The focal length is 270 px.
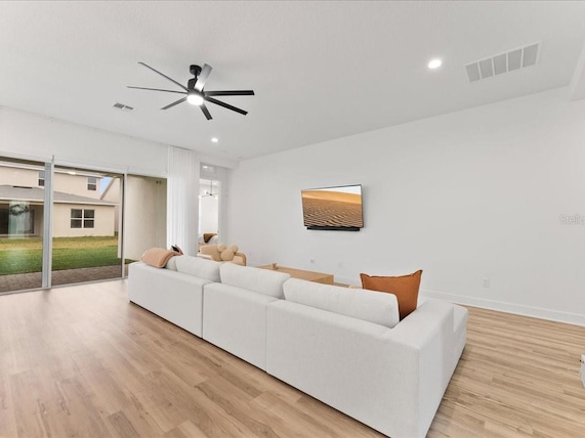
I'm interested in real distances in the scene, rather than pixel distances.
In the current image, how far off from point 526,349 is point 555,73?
307 cm

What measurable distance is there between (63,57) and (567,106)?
19.5 feet

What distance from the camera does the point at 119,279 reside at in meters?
5.26

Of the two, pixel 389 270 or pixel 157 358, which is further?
pixel 389 270

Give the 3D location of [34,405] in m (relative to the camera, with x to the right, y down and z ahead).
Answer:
(-1.71, 1.24, 1.71)

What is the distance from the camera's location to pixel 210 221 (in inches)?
378

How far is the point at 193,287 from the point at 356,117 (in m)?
3.58

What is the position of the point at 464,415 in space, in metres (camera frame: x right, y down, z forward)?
(1.11, 1.27, 1.76)

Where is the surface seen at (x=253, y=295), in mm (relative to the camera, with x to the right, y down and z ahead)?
(-347, 673, 2349)

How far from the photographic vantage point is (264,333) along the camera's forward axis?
2150 mm

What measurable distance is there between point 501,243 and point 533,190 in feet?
2.58

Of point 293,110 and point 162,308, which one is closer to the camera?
point 162,308

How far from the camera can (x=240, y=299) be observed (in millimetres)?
2349

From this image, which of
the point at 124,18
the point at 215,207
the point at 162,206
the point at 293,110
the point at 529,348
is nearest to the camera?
the point at 124,18

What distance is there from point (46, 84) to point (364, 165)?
498cm

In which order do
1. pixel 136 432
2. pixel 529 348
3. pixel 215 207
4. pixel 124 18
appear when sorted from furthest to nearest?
pixel 215 207, pixel 529 348, pixel 124 18, pixel 136 432

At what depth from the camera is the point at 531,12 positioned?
223 cm

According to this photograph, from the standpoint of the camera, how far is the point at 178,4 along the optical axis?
210cm

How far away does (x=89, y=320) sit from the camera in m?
3.15

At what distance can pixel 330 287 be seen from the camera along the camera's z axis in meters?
2.02

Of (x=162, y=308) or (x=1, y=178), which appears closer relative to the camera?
(x=162, y=308)

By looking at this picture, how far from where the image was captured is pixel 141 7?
212cm

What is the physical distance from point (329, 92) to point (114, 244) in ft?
19.6
